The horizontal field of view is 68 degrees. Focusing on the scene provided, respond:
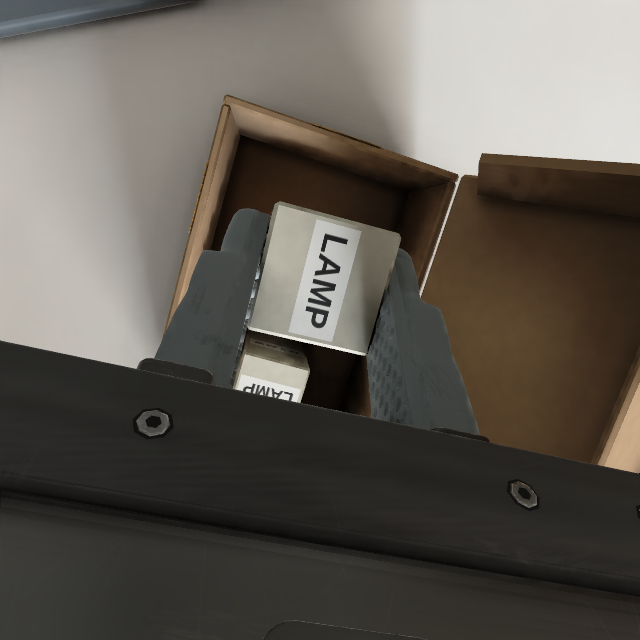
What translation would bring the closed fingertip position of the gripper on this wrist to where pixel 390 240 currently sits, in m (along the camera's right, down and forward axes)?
(0.019, 0.000, -0.027)

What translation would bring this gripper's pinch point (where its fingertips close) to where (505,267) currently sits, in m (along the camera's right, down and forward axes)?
(0.076, -0.001, 0.044)

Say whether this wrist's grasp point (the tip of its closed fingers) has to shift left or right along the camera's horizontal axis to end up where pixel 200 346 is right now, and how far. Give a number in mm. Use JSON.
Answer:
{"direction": "left", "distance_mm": 22}

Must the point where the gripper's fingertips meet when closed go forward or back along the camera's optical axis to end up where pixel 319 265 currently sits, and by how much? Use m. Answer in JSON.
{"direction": "back", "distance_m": 0.028}

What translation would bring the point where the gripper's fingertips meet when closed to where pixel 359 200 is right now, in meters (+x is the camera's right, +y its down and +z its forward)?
(0.024, -0.050, 0.129)

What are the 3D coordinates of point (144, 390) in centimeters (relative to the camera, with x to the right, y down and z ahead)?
(-2.3, 0.9, 6.2)

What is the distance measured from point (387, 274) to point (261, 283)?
33 mm

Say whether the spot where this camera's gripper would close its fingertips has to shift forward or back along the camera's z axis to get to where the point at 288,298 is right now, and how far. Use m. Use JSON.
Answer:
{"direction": "back", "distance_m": 0.027}

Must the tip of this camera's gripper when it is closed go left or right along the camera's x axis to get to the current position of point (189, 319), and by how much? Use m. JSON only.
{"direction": "left", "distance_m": 0.025}

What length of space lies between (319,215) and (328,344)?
0.034m

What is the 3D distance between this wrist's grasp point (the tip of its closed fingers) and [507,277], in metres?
0.088

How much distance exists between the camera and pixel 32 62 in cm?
25.4

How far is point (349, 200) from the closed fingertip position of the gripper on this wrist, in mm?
139

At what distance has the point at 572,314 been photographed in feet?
0.572

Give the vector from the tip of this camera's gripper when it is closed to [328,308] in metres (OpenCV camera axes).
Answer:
(0.003, 0.017, -0.026)

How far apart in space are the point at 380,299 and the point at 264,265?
0.104 feet

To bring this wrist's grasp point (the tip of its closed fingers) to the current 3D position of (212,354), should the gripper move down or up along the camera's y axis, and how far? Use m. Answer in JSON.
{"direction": "down", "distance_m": 0.027}

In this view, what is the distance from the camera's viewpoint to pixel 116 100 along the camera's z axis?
0.261 meters

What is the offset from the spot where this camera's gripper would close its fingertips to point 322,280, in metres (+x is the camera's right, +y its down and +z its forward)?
(0.001, 0.010, -0.028)

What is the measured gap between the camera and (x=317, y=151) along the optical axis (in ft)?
0.807
